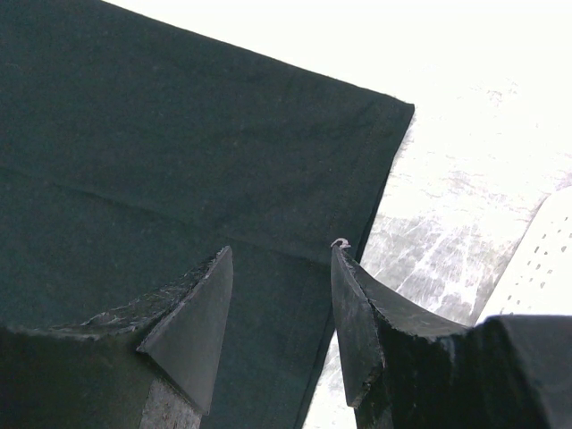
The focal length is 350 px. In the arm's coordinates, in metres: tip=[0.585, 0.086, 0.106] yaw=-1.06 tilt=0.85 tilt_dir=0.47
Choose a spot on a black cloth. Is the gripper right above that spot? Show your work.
Black cloth: at (162, 145)
Spot straight below the gripper: (281, 237)
Gap right in the picture ≈ -0.078 m
Gap up in the picture ≈ 0.061 m
Picture right, in the arm's axes = (cos(yaw), sin(yaw)) = (cos(-1.06), sin(-1.06)) = (0.489, -0.872)
Picture up, in the arm's axes = (-sin(yaw), cos(yaw)) = (0.872, 0.489)
Move = gap right * picture right + gap up * picture up = -0.078 * (0.489, -0.872) + 0.061 * (0.872, 0.489) = (0.015, 0.098) m
Goal = tip + move = (0.585, 0.086) + (0.015, 0.098) = (0.600, 0.184) m
Distance to move = sqrt(0.015^2 + 0.098^2) = 0.099 m
Lined up (within 0.02 m)? 0.099 >= 0.02, so no
